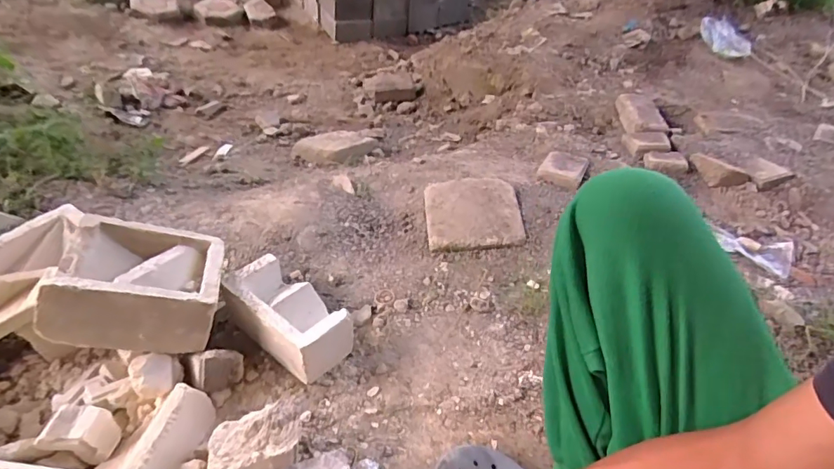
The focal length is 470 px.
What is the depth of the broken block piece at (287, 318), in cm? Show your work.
Opposite edges: (236, 270), (342, 361)
Real size: about 23.2 cm
Size in pixels = sqrt((342 - 236)^2 + (361 - 270)^2) = 140 px
Depth = focal length * real size / size in pixels = 470 * 23.2 / 140 = 77.9 cm
